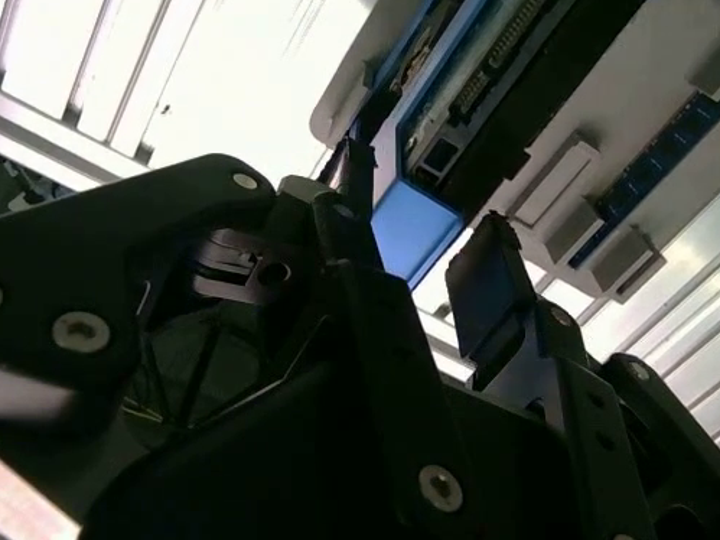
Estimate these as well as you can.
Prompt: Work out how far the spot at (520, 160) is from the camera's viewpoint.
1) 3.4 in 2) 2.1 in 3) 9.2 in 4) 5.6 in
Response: 4

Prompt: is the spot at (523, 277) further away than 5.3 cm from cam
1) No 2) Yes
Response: 2

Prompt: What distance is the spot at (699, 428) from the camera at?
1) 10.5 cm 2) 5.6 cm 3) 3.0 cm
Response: 1

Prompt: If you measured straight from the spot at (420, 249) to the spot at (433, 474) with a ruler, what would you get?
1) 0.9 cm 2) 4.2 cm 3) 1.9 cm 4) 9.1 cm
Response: 4

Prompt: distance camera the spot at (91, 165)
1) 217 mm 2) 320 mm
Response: 2

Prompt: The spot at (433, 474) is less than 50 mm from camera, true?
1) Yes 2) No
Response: 2

